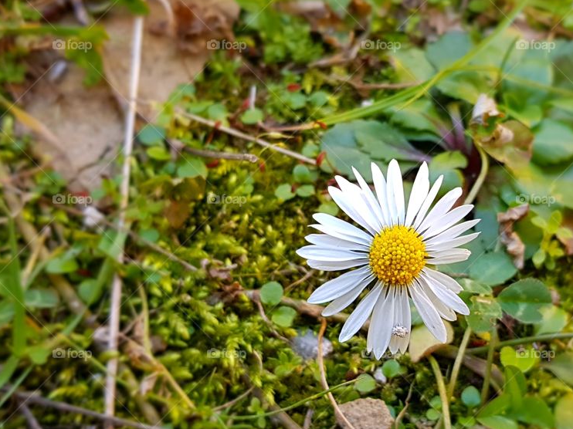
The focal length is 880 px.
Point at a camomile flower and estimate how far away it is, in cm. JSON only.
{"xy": [391, 257], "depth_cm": 10.0}
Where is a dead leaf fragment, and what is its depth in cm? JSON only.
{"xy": [512, 235], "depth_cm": 11.4}
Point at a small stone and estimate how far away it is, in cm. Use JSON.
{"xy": [367, 420], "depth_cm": 10.3}
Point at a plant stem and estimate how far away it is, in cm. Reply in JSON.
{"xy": [445, 417], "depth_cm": 10.7}
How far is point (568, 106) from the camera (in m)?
0.134
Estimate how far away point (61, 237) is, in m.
0.135
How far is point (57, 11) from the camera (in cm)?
15.0
